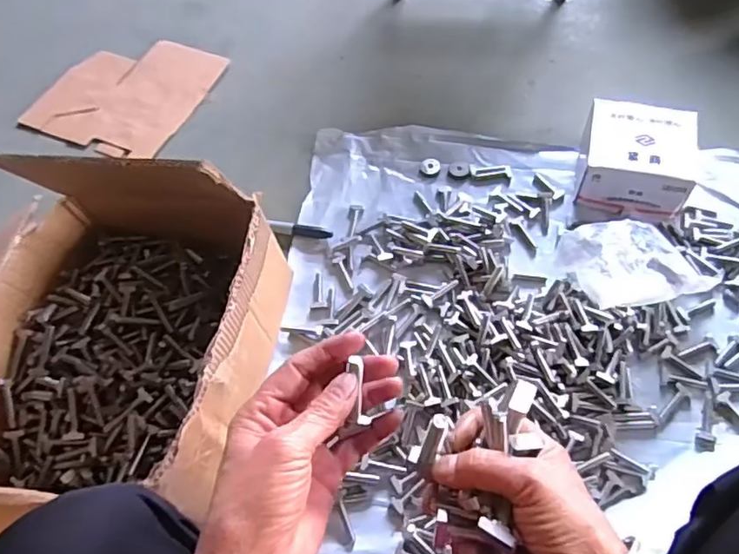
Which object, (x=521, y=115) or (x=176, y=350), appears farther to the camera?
(x=521, y=115)

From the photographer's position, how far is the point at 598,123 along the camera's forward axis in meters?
0.782

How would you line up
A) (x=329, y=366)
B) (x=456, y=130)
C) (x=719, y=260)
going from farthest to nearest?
1. (x=456, y=130)
2. (x=719, y=260)
3. (x=329, y=366)

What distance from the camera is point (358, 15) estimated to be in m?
1.073

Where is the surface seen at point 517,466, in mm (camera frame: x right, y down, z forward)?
(78, 99, 300)

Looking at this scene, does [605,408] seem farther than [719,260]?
No

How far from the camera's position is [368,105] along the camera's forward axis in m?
0.968

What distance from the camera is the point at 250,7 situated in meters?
1.110

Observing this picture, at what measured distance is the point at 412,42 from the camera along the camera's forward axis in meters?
1.027

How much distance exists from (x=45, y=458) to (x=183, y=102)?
59.5cm

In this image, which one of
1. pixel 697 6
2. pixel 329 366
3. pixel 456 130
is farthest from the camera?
pixel 697 6

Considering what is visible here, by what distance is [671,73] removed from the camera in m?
0.941

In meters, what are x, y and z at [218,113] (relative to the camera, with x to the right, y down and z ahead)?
(-0.250, -0.276, 0.981)

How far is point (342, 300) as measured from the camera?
0.790 metres

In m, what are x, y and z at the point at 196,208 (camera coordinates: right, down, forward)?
(-0.181, -0.073, 0.627)

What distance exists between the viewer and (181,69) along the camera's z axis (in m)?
1.022

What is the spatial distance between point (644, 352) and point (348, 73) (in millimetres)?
670

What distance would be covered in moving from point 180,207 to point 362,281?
0.265 m

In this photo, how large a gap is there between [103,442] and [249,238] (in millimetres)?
265

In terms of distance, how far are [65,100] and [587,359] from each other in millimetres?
944

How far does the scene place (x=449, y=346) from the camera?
2.380 ft

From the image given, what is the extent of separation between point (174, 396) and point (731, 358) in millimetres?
660

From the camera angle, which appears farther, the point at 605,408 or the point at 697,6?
the point at 697,6
